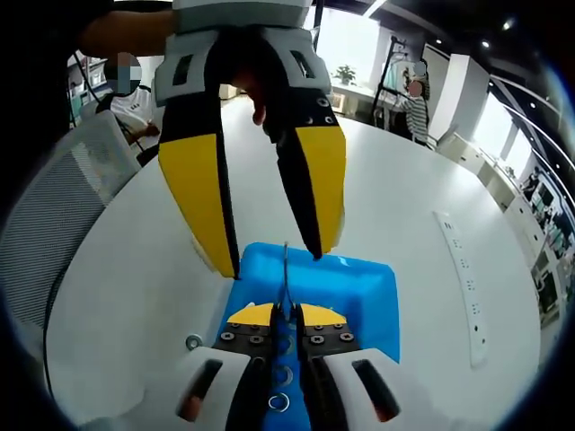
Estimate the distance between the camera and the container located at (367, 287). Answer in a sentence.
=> The distance from the camera to the container located at (367, 287) is 0.152 m.
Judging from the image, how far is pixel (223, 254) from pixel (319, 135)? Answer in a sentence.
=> Taking depth into account, pixel (223, 254) and pixel (319, 135) are 0.054 m apart.
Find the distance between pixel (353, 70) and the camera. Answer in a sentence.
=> Looking through the camera, pixel (353, 70) is about 2.121 m away.
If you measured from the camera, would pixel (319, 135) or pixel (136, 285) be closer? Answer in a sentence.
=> From the camera's viewpoint, the closer of pixel (319, 135) and pixel (136, 285) is pixel (319, 135).
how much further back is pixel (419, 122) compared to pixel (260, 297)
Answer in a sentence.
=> Behind pixel (260, 297), at a greater camera distance, sits pixel (419, 122), by 1.242 m.
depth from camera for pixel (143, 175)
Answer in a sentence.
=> The z-distance from the camera to pixel (143, 175) is 0.264 m.
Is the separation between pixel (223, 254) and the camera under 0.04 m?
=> No
